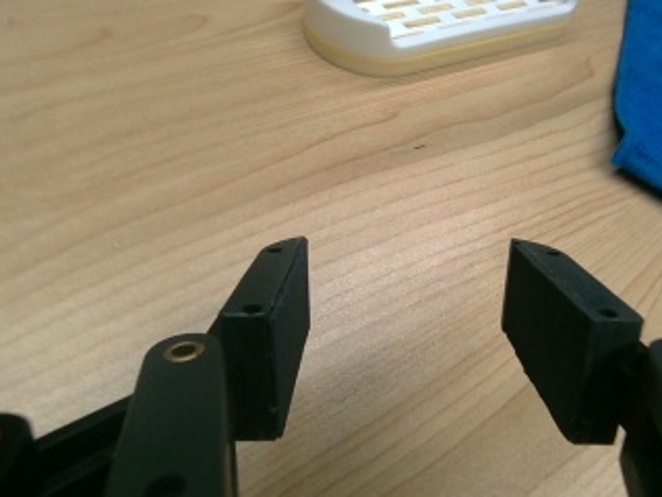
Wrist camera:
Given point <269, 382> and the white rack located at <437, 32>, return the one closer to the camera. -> point <269, 382>
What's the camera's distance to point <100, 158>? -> 160 mm
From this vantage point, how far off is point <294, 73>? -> 202 mm
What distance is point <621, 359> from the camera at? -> 69 mm
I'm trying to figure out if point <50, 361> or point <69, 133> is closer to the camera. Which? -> point <50, 361>
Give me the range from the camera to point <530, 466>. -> 119 mm
